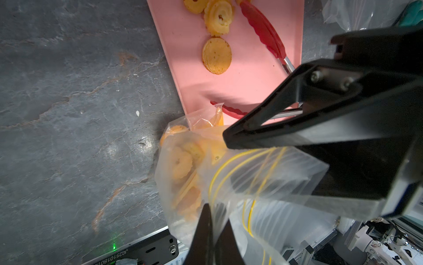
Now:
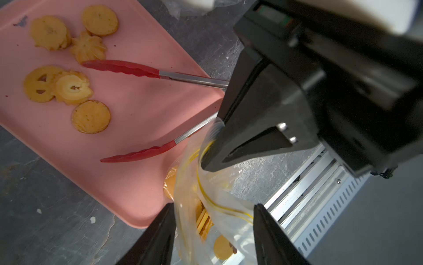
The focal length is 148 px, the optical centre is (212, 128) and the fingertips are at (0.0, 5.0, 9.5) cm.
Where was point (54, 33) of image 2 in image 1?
out of view
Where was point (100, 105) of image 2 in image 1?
[228, 50]
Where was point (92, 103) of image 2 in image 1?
[224, 43]
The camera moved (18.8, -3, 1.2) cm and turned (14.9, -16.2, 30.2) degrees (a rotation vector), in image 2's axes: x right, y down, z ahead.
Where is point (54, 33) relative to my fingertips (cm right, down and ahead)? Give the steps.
In image 1: out of view, so can't triangulate
Depth by eye ≈ 18.3 cm
Right of the camera ≈ -19.8 cm
Down from the camera ≈ -11.1 cm
From the fingertips = (right, down, depth) - fingertips = (-19.8, -11.1, 18.3) - (0.0, 5.0, 9.5) = (-19.8, -16.1, 8.8) cm
Between the fingers? no
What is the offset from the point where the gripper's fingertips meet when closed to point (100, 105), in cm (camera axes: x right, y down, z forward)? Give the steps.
In image 1: (228, 50)
Lens distortion: small
Without the rotation = (228, 50) rotated by (-14.9, 16.2, -30.2) degrees = (237, 83)
Disparity in x = 237 - 100 = 137 px
Pixels from centre = 237 - 212 = 25 px
Depth = (focal length * move right - pixels from centre * move ahead) / disparity = (148 * 18.8 - 25 * 1.2) / 137 = (2782.4 - 30) / 137 = 2752.4 / 137 = 20.1 cm
Right of the camera ≈ -15.4 cm
Down from the camera ≈ -3.0 cm
From the fingertips = (right, down, depth) - fingertips = (-15.4, -3.0, 20.1) - (0.0, 5.0, 9.5) = (-15.4, -8.0, 10.6) cm
Between the fingers? no
